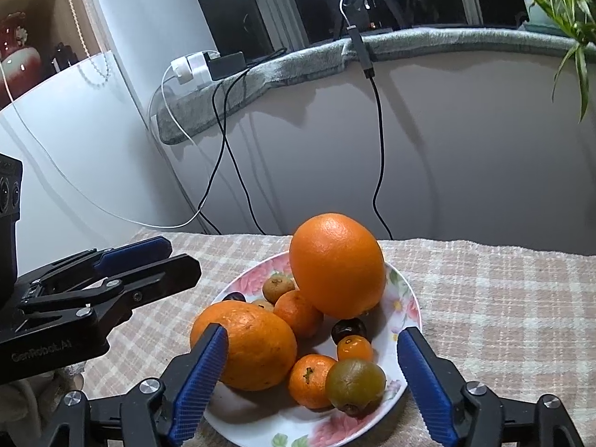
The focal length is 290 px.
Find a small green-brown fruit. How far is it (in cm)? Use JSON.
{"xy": [354, 383], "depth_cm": 14.1}
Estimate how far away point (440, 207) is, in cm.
39.9
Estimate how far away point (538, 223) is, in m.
0.33
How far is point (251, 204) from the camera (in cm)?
57.1
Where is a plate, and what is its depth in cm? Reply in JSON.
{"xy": [301, 431], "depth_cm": 15.2}
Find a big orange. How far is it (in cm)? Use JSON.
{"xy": [335, 264], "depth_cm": 18.0}
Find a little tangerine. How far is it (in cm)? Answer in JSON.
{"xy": [311, 379], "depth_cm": 16.4}
